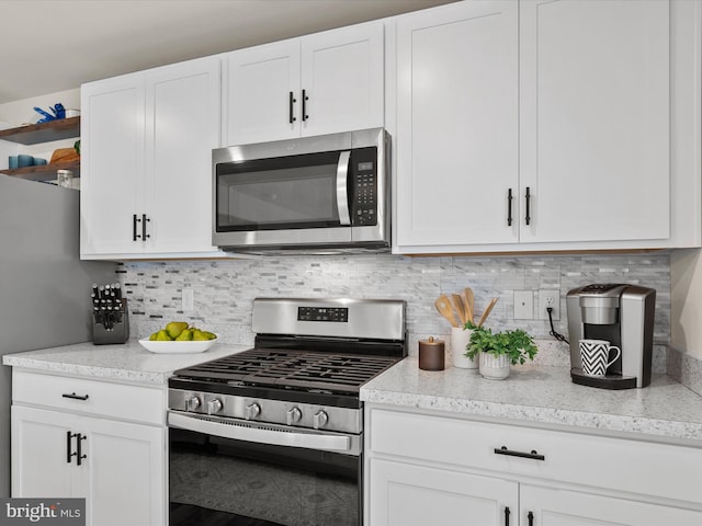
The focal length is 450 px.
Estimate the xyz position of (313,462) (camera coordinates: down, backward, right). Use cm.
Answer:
(65, -146, -12)

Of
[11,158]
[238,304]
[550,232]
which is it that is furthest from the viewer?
[11,158]

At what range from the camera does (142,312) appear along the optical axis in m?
2.65

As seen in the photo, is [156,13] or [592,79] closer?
[592,79]

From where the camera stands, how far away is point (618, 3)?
1.47m

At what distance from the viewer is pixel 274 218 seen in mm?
1893

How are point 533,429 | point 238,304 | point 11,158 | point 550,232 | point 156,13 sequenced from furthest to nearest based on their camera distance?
1. point 11,158
2. point 238,304
3. point 156,13
4. point 550,232
5. point 533,429

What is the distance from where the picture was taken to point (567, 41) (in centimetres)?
152

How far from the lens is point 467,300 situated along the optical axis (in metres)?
1.87

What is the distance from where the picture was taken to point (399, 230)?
1743 millimetres

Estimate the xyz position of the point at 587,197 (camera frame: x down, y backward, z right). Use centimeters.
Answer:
(-22, -150, 78)

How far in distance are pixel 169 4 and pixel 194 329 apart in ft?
4.84

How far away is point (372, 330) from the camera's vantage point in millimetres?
2041

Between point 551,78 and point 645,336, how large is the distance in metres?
0.91

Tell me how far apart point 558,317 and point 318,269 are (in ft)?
3.57

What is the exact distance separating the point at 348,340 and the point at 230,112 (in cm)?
116

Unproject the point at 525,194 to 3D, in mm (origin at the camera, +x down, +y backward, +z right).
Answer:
(-238, -1570, 609)

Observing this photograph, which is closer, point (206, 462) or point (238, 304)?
point (206, 462)

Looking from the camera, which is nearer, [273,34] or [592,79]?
[592,79]

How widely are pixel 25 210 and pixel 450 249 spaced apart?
1994 mm

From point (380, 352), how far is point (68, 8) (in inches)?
80.9

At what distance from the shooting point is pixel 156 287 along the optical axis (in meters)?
2.61

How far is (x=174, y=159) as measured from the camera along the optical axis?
2.13m
